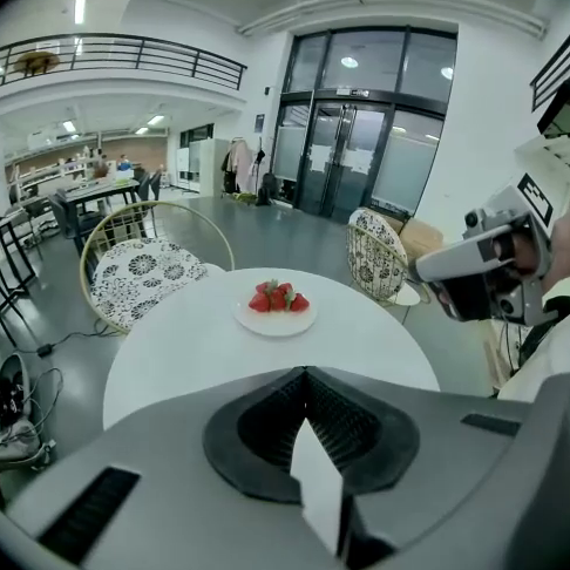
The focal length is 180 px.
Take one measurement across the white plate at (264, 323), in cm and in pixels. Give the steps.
Physical span ≈ 13.9 cm
Edge pixels: (233, 310), (315, 319)
Span in the image = √((315 − 233)² + (319 − 310)²) = 82 px
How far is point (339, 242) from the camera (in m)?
2.853
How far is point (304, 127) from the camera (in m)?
3.094
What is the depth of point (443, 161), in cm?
198.5
